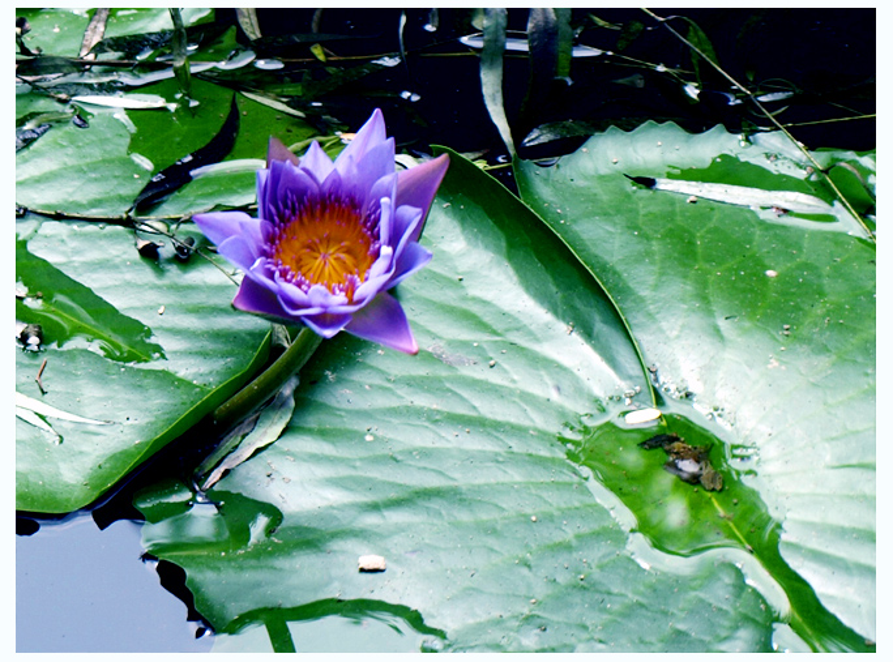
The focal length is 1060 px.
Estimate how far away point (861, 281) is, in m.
0.514
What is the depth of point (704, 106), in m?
0.655
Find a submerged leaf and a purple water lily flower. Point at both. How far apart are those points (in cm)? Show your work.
Submerged leaf: at (259, 432), depth ~ 48.1 cm
Purple water lily flower: at (332, 238), depth ~ 46.4 cm
Offset in the image plane ~ 9.4 cm
Depth offset = 48.1 - 46.4 = 1.7 cm
Straight-line distance = sqrt(offset in the image plane**2 + depth offset**2) = sqrt(9.4**2 + 1.7**2) = 9.6 cm
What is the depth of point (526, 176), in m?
0.557
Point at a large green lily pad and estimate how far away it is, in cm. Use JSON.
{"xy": [487, 479], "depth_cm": 46.5}
